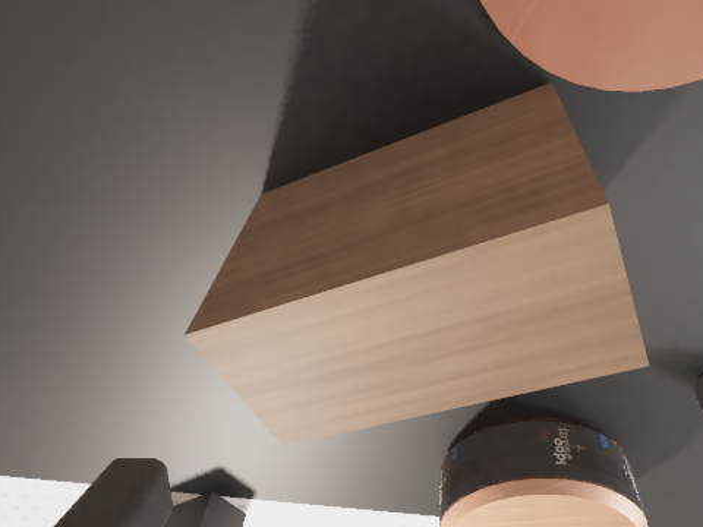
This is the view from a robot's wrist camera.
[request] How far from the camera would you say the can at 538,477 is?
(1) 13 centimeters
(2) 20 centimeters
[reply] 2
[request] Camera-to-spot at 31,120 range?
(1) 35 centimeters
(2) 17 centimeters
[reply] 2
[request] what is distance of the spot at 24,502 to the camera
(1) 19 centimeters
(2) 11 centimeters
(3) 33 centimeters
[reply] 3
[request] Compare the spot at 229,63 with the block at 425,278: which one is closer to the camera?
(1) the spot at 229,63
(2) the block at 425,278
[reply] 2
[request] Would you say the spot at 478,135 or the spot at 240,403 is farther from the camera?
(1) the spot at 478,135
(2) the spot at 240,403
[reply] 2
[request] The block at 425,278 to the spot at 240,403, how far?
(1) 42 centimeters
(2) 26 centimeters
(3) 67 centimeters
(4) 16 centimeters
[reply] 4
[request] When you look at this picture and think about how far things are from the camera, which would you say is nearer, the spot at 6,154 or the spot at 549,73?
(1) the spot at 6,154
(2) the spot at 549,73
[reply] 2
